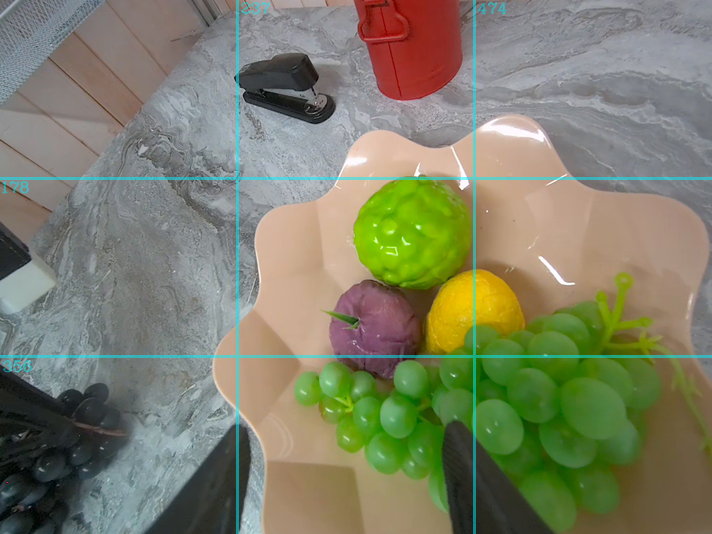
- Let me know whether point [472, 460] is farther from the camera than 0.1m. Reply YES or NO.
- NO.
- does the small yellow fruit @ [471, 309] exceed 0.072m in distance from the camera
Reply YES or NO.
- YES.
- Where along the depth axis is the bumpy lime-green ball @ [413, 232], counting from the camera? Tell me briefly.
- The bumpy lime-green ball @ [413, 232] sits about 0.179m away.
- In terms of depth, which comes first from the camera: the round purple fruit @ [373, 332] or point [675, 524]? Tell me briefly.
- That would be point [675, 524].
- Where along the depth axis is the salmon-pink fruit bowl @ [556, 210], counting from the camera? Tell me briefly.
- 0.198m from the camera.
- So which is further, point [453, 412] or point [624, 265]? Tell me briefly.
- Point [624, 265], I'd say.
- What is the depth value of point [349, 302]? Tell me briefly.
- Close to 0.199m.
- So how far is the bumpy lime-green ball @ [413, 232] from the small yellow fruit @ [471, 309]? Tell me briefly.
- That's roughly 0.049m.
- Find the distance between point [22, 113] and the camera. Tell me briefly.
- Approximately 0.473m.
